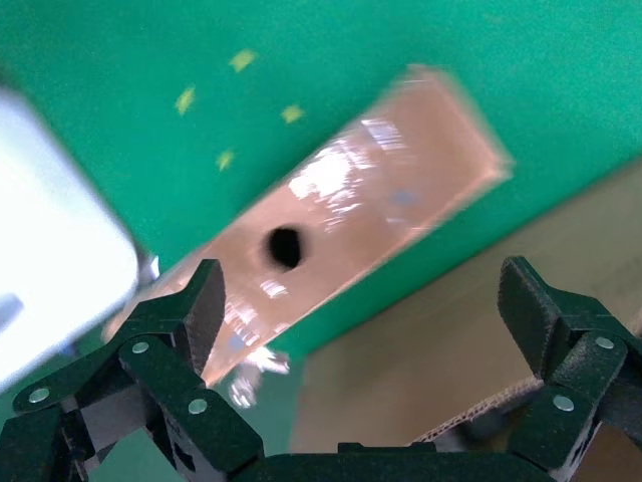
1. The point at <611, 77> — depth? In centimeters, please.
31cm.
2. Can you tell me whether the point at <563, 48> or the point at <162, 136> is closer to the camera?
It looks like the point at <563, 48> is nearer.
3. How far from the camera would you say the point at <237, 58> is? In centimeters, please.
Somewhere near 33cm.
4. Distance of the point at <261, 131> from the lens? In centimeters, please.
Close to 35cm.
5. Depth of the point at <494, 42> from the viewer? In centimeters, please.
Looks like 31cm.
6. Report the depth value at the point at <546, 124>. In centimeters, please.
Looks like 32cm.
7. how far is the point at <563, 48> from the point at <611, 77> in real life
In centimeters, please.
Around 4cm.
